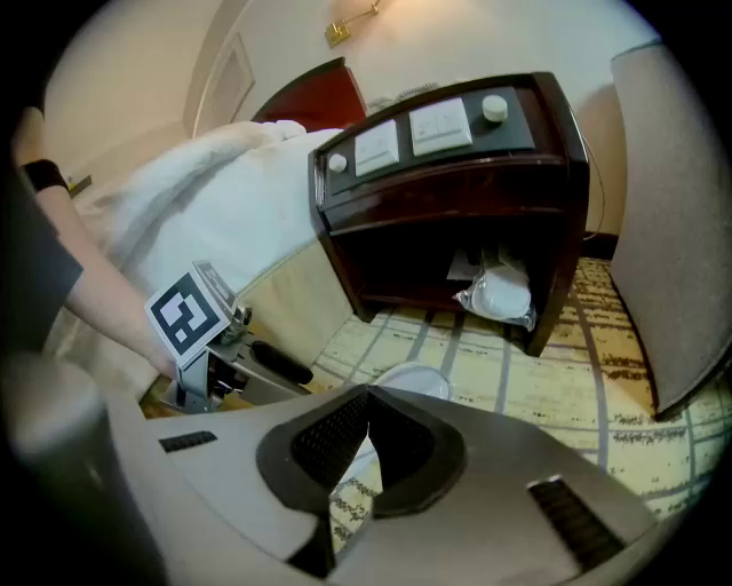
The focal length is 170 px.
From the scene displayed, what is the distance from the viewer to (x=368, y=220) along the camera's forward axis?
328 mm

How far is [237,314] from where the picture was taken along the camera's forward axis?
6.75 inches

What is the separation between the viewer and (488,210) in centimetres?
20.1

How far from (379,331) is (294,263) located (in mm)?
306

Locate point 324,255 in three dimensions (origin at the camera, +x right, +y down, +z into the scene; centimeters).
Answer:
(-11.7, -11.7, 47.1)

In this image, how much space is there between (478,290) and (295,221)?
0.431 m

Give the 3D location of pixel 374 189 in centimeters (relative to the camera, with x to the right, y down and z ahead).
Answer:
(1.5, -19.1, 27.7)

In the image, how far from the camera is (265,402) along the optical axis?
0.149 meters

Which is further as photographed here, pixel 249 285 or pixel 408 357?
pixel 408 357

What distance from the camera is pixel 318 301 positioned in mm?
477

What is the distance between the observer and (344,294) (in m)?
0.557

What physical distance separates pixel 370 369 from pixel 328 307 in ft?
0.702

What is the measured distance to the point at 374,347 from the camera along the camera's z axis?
47.4 centimetres

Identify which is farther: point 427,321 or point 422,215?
point 427,321

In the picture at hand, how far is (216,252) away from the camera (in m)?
0.265

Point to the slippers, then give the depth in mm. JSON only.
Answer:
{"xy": [416, 381], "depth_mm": 299}

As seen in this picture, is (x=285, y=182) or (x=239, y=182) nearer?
(x=239, y=182)

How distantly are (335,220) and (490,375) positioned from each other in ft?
1.575
